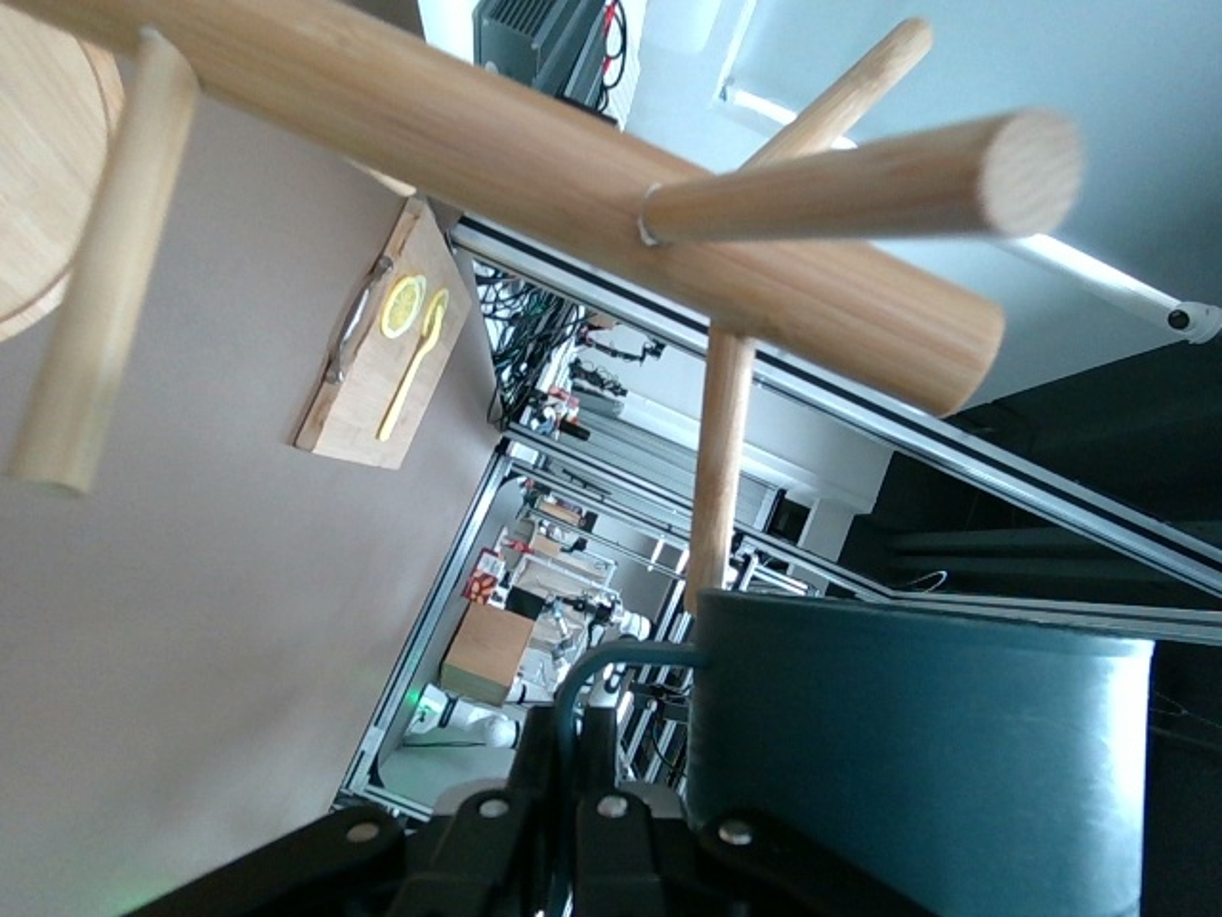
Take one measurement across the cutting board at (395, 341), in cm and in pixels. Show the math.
Actual span ~ 23.8 cm
Opposite edges: (344, 459), (442, 235)
Apparent span = sqrt((442 - 344)**2 + (459 - 235)**2) = 244 px
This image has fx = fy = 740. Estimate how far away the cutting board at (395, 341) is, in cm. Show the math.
Depth = focal length * actual span / apparent span = 740 * 23.8 / 244 = 72.2 cm
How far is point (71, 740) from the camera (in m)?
0.47
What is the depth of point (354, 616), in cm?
115.6
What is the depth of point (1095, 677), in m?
0.14
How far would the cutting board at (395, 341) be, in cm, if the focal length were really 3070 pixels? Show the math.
Depth = focal length * actual span / apparent span = 3070 * 23.8 / 244 = 299.5 cm
